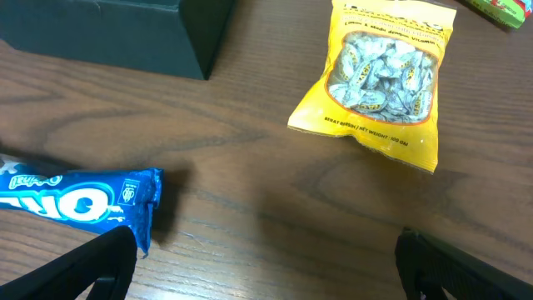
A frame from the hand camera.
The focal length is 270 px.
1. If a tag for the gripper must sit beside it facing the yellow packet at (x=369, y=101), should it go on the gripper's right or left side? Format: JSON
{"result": "right"}
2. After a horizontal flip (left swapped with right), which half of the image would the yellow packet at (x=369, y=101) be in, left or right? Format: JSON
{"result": "left"}
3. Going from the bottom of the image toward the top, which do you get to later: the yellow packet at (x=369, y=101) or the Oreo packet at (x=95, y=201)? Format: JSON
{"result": "the yellow packet"}
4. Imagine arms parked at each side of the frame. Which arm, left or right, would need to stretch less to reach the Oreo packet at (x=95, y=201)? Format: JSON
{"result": "left"}
